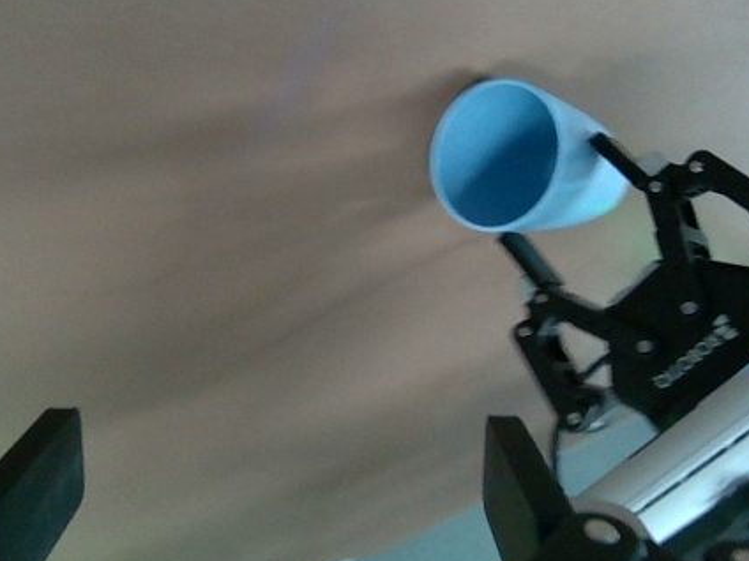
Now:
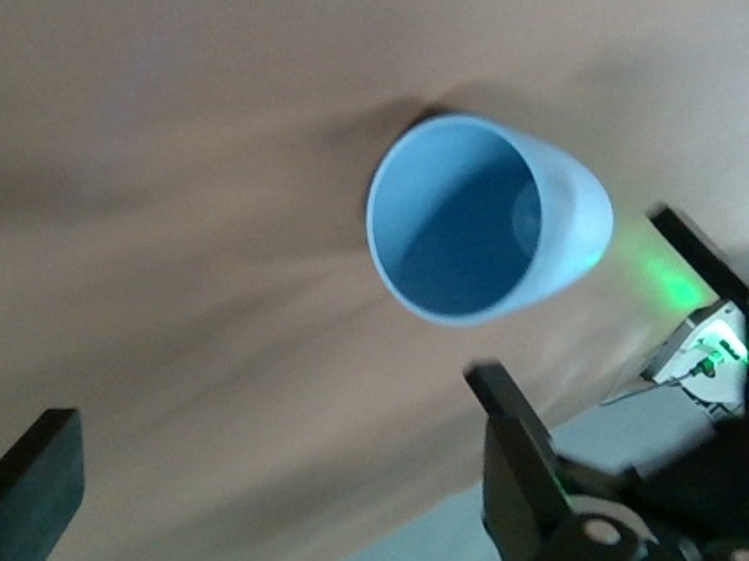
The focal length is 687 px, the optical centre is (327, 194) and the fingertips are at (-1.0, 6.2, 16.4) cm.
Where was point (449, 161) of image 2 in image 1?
[500, 113]
